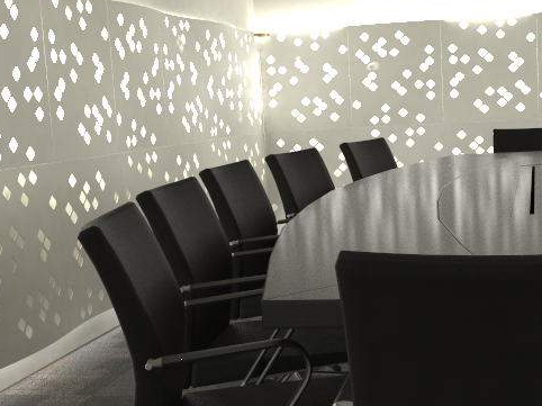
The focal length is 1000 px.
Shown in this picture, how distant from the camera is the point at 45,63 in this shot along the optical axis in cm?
377

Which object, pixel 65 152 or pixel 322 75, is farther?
pixel 322 75

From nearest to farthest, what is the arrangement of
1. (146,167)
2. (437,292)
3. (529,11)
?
(437,292), (146,167), (529,11)

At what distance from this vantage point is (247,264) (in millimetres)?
3005

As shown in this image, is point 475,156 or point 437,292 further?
point 475,156

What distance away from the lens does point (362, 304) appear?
1124 mm

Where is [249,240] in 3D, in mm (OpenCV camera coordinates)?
(-62, 106, 2843)

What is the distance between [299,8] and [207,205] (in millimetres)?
4316

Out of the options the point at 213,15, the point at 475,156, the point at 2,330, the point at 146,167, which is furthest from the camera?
the point at 213,15

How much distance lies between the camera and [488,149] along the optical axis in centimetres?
644

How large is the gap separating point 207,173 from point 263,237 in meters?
0.25

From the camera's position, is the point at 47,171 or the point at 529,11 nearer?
the point at 47,171

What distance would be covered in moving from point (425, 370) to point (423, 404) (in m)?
0.05

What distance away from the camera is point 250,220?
3.10 m

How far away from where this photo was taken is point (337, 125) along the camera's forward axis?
6.52 meters

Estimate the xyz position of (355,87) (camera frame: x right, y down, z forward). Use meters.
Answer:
(0.55, -0.75, 6.48)

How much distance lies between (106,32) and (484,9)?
2.86 m

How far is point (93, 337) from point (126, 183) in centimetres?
70

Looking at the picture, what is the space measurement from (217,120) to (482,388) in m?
4.74

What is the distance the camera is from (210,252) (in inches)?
97.3

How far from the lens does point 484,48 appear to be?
6.25 m

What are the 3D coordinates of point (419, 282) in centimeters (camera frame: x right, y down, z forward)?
(16, 9, 108)

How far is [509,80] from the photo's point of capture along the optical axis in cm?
622
